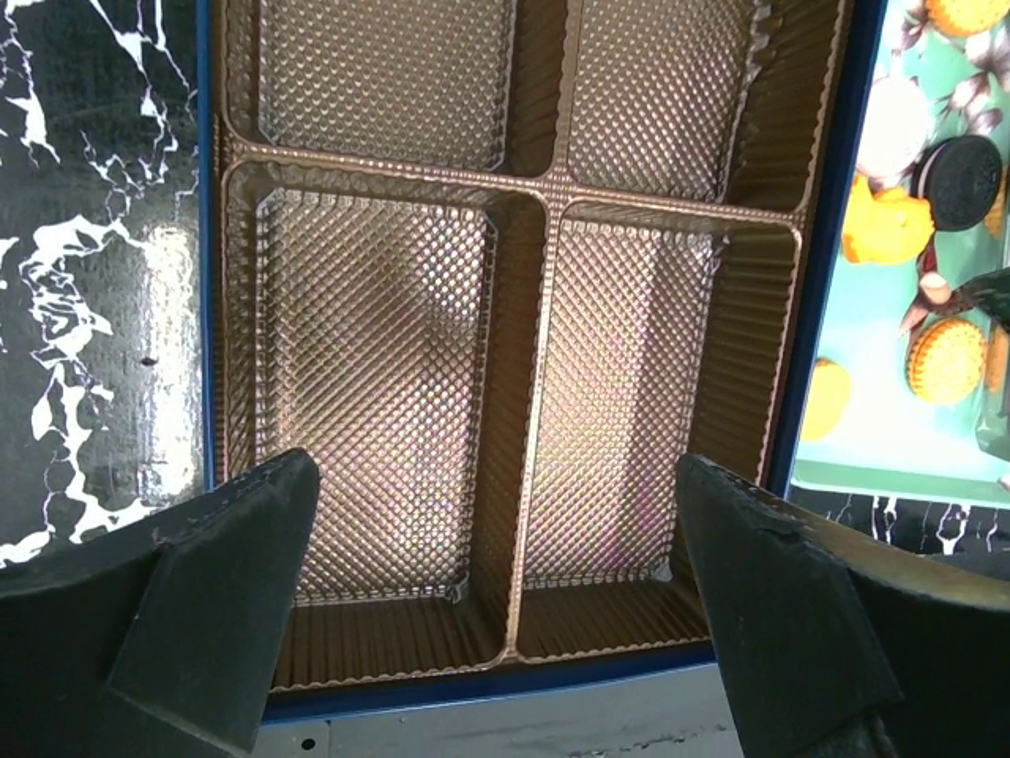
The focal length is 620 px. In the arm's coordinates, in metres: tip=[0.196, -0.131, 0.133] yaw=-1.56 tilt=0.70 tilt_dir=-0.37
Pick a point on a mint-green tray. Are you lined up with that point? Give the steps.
Mint-green tray: at (903, 446)
Going straight down, the gripper lands at: (424, 376)
Gap right in the picture ~ 0.281 m
Gap up in the picture ~ -0.059 m
Picture right, in the arm's axes = (cos(yaw), sin(yaw)) = (cos(-1.56), sin(-1.56)) = (0.011, -1.000)
Picture up, in the arm's axes = (-sin(yaw), cos(yaw)) = (1.000, 0.011)
Move = gap right * picture right + gap up * picture up = 0.281 * (0.011, -1.000) + (-0.059) * (1.000, 0.011) = (-0.056, -0.282) m
New position = tip + move = (0.196, -0.131) + (-0.056, -0.282) = (0.140, -0.413) m
Distance to move = sqrt((-0.056)**2 + (-0.282)**2) = 0.288 m
Lined up (within 0.02 m)? 0.288 >= 0.02, so no
